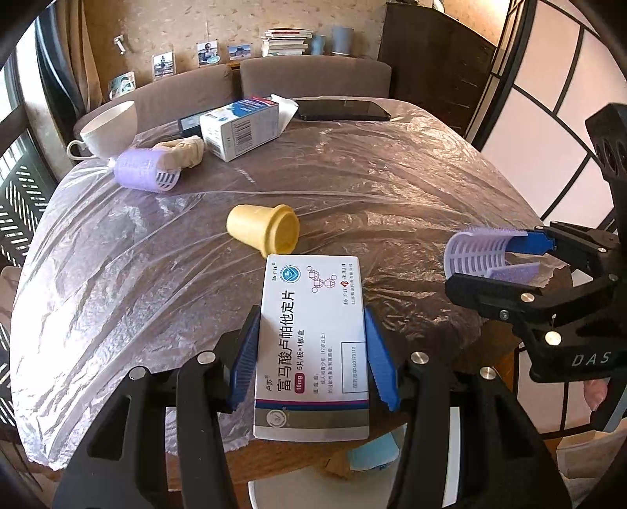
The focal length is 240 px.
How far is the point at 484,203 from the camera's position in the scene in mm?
207

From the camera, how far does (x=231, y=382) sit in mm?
69

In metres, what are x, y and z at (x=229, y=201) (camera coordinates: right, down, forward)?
(-0.065, -0.042, 0.182)

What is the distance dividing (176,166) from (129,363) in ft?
0.542

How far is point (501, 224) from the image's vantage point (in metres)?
0.193

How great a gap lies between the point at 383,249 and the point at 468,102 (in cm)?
191.6

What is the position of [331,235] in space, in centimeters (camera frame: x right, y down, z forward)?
(1.4, -1.3, 16.8)

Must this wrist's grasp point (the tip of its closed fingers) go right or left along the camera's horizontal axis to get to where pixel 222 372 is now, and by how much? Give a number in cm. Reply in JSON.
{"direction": "left", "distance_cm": 3.0}

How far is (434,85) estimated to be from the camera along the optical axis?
44.51 inches

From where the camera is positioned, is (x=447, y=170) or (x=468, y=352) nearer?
(x=468, y=352)

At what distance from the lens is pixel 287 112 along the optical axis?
241 mm

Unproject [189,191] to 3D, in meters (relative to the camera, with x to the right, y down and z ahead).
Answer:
(-0.106, -0.055, 0.187)

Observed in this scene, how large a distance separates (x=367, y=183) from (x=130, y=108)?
28.4 centimetres

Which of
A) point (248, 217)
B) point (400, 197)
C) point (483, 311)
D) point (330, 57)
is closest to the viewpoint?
point (483, 311)

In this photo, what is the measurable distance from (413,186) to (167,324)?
0.227 metres

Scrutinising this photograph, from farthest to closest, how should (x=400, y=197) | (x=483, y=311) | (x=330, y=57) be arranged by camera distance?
(x=330, y=57) > (x=400, y=197) > (x=483, y=311)

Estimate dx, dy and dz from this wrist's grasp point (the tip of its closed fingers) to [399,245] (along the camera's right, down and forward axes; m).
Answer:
(0.064, -0.041, 0.036)

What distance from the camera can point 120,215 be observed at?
16.8 cm

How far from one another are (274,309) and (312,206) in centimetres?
9.5

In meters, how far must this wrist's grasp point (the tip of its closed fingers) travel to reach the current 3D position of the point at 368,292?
0.040

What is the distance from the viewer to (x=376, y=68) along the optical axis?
3.583 ft

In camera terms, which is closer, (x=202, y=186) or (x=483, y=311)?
(x=483, y=311)

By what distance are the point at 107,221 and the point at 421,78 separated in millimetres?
1673

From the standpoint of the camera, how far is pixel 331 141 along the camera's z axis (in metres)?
0.242

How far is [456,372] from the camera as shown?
70 millimetres

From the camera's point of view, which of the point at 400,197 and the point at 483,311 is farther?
the point at 400,197

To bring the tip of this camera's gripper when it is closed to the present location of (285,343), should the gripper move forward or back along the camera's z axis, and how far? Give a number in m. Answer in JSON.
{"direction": "back", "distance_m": 0.025}
